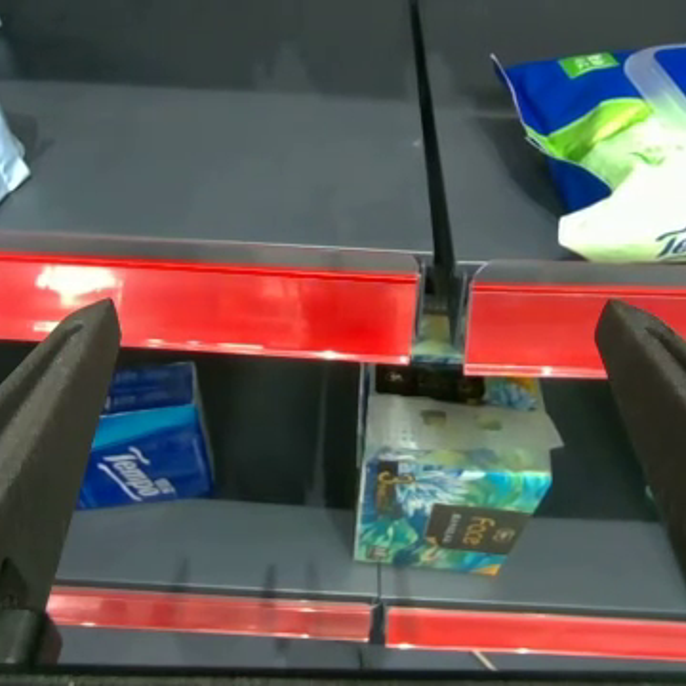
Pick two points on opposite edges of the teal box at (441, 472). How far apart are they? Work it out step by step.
Real size ≈ 13.4 cm
Edges: (360, 467), (550, 480)
Apparent size = √((550 − 360)² + (480 − 467)²) = 190 px
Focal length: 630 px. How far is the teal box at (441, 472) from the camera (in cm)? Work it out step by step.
Depth = focal length × real size / apparent size = 630 × 13.4 / 190 = 44.4 cm
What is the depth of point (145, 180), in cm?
28.8
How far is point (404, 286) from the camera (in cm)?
23.7
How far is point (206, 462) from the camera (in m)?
0.592
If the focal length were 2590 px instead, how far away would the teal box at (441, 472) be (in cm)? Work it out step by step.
Depth = focal length × real size / apparent size = 2590 × 13.4 / 190 = 182.7 cm
